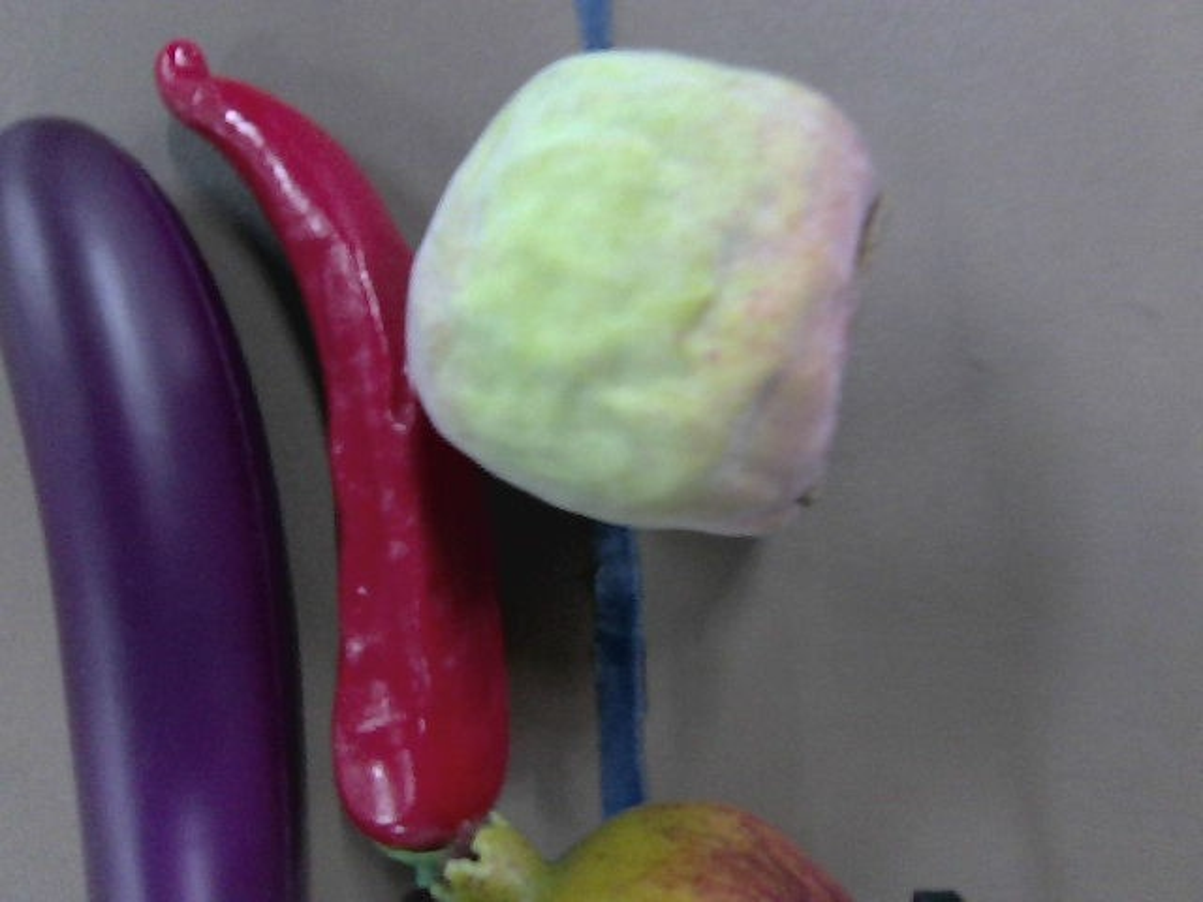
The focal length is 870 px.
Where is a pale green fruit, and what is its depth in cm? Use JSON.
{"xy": [632, 299], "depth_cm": 10.7}
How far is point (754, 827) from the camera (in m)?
0.152
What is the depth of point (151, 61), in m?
0.194
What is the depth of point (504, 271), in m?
0.112
